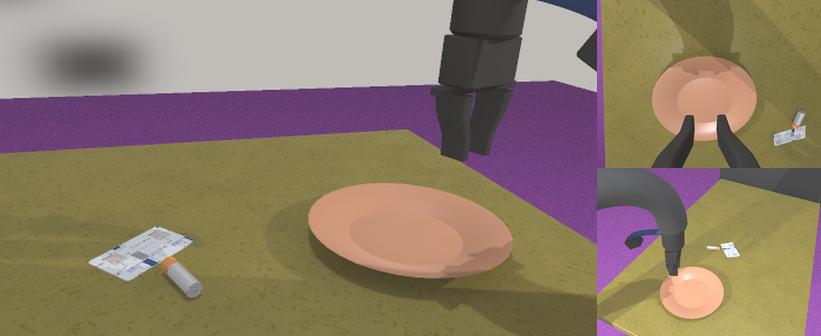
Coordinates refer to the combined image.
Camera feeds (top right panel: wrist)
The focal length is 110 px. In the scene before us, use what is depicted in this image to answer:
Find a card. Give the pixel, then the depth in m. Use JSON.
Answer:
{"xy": [789, 135], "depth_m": 0.310}

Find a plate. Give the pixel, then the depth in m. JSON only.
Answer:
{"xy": [704, 96], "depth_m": 0.229}

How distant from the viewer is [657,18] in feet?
0.545

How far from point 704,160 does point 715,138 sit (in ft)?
0.422

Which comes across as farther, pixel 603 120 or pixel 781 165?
pixel 603 120

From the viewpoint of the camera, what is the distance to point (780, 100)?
0.828 feet

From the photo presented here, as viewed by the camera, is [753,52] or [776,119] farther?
[776,119]

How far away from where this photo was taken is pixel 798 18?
178 millimetres

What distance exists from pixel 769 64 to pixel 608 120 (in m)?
0.357

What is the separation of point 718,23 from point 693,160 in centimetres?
36.5

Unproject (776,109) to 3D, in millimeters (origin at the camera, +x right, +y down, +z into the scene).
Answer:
(159, 60, 264)

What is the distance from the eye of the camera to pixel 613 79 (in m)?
0.205

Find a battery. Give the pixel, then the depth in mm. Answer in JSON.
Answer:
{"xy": [798, 119], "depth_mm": 266}

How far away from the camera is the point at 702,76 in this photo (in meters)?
0.208

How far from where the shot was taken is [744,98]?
227mm

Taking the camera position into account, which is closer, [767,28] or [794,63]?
[767,28]

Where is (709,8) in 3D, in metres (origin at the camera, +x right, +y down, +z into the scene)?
(0.000, -0.109, 0.165)

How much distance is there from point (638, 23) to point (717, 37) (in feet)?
0.396

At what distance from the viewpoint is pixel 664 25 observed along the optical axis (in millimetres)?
171

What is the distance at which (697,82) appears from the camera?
21.4 centimetres
